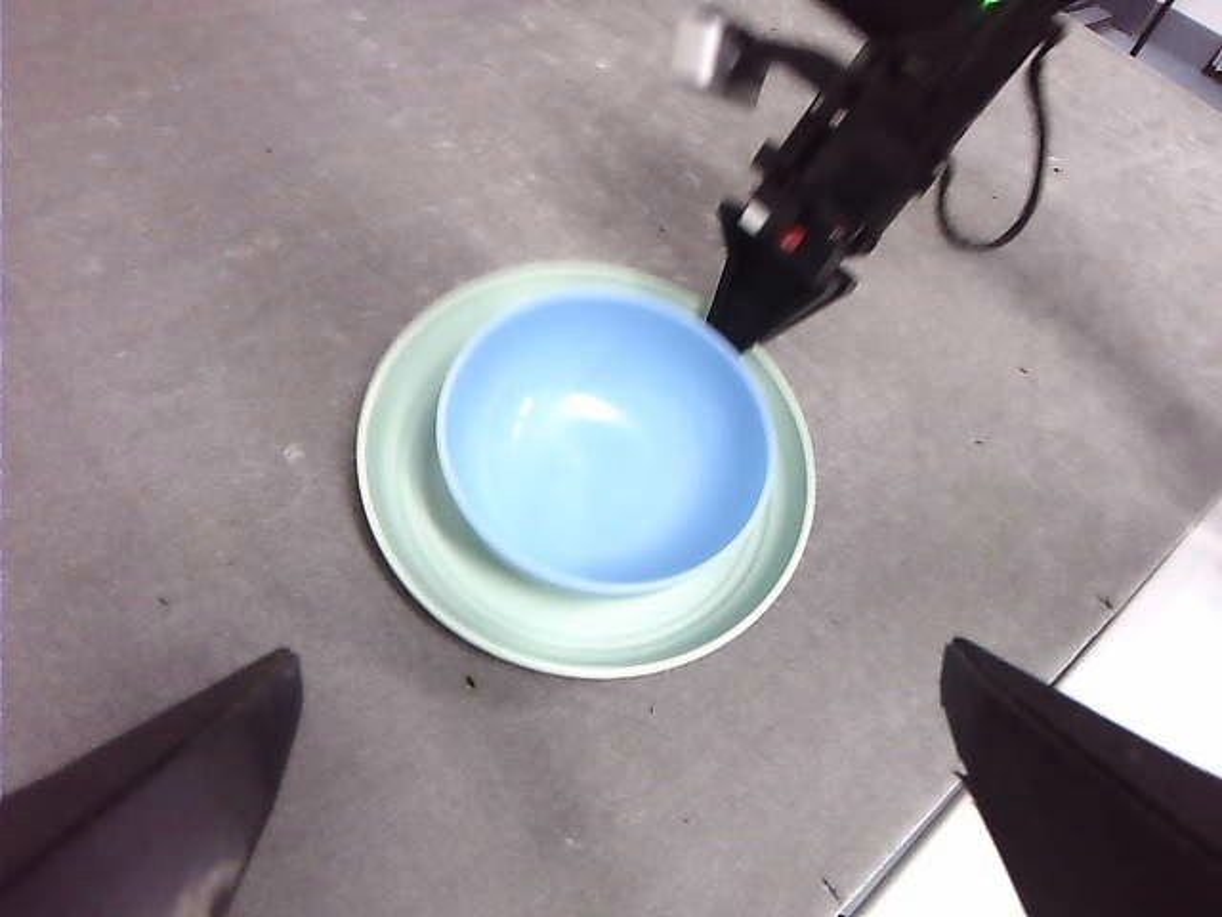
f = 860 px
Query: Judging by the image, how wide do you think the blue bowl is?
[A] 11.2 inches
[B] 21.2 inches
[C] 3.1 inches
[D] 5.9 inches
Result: D
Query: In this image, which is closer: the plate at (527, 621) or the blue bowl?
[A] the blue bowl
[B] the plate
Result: B
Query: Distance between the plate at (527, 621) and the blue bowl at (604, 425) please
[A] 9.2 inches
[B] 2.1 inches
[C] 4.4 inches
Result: C
